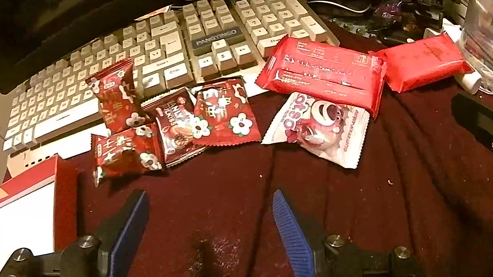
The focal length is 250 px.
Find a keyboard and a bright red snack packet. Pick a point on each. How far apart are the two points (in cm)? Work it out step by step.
Keyboard: at (201, 41), depth ≈ 25.1 cm
Bright red snack packet: at (223, 114), depth ≈ 19.9 cm
Offset across the image ≈ 8.5 cm
Depth offset = 25.1 - 19.9 = 5.2 cm
Distance = √(offset across the image² + depth offset²) = √(8.5² + 5.2²) = 10.0 cm
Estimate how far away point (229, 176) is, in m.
0.174
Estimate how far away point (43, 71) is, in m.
0.289
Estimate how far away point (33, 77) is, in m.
0.290
